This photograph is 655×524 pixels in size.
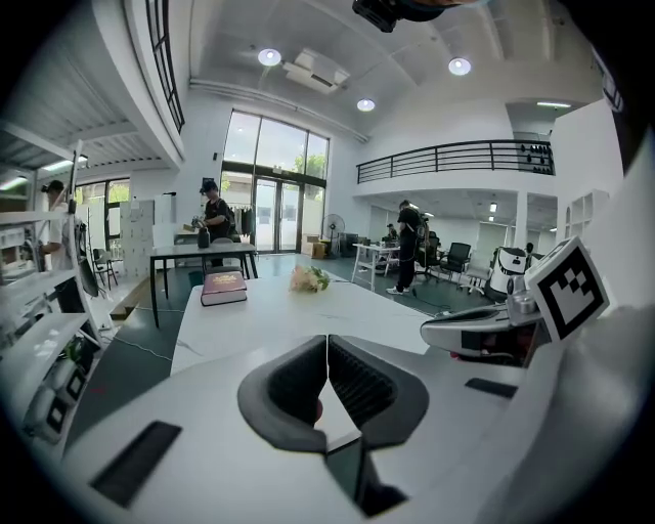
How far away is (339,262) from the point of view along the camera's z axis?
451.5cm

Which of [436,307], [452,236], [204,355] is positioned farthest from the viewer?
[452,236]

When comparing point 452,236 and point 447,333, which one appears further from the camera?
point 452,236

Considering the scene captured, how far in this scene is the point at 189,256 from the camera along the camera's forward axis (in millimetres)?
1185

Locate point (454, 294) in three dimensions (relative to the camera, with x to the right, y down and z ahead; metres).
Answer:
(2.651, 0.750, 2.594)

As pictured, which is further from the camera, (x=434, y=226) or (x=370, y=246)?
(x=434, y=226)

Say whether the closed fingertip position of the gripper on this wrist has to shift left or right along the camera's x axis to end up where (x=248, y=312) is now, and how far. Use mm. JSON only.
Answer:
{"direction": "left", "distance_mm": 252}

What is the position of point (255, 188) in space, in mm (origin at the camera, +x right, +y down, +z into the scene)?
(-2035, -2007, 4072)

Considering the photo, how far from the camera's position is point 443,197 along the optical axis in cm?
386.4

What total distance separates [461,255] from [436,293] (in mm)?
1273

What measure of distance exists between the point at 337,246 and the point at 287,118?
4.48 m

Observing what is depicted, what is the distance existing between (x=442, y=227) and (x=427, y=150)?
10.143 feet

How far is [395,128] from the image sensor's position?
4.11 meters

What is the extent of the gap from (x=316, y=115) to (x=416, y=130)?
3173 mm

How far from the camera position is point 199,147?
273.5cm

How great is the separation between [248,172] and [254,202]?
0.88 metres

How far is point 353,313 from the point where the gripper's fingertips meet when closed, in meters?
0.41

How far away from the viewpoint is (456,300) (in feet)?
7.58

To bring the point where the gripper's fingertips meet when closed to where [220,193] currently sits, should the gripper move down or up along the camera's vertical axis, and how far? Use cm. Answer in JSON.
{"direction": "up", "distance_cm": 176.9}

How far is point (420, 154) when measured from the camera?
370.6cm

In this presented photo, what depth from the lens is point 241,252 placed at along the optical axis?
1.50 m

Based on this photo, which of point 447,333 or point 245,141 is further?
point 245,141

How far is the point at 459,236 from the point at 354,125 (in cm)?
580.3

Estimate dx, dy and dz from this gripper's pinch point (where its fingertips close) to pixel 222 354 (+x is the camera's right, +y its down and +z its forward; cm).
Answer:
(-23.2, 15.8, 15.9)

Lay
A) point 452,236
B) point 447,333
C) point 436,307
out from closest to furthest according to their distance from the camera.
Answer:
1. point 447,333
2. point 436,307
3. point 452,236

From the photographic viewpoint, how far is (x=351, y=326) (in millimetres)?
419

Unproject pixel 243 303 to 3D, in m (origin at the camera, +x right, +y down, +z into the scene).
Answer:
(-0.288, 0.160, 0.494)
